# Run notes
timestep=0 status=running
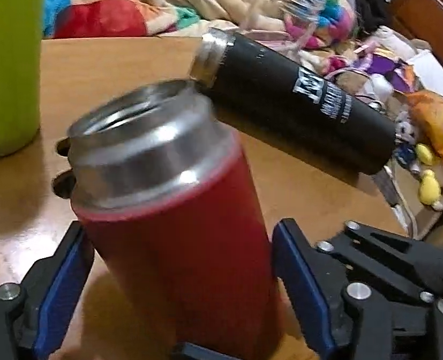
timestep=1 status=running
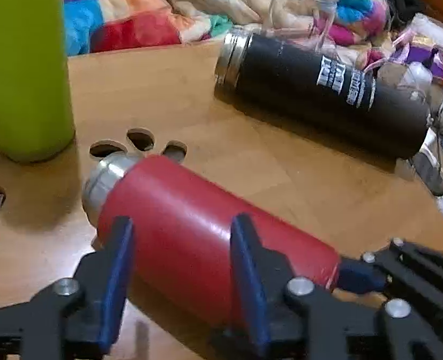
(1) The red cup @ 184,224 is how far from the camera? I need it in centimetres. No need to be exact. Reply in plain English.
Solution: Roughly 14 centimeters.
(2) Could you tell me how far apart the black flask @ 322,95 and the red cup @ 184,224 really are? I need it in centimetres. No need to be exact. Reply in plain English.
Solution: Somewhere around 19 centimeters.
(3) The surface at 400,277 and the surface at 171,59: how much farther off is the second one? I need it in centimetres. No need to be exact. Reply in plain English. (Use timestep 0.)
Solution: 17 centimeters behind.
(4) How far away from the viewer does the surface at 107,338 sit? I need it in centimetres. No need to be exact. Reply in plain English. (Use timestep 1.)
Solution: It's about 7 centimeters away.
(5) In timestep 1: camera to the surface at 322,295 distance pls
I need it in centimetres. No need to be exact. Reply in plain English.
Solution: 8 centimeters from the camera.
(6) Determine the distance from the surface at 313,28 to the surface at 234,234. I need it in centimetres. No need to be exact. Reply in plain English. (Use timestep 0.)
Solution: That's roughly 27 centimeters.
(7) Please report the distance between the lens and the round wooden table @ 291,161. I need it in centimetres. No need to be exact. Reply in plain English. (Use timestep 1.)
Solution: Roughly 27 centimeters.
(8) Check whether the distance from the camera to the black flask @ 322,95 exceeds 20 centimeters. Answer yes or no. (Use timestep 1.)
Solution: yes
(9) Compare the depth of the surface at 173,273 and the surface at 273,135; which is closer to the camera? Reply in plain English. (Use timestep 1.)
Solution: I'd say the surface at 173,273.
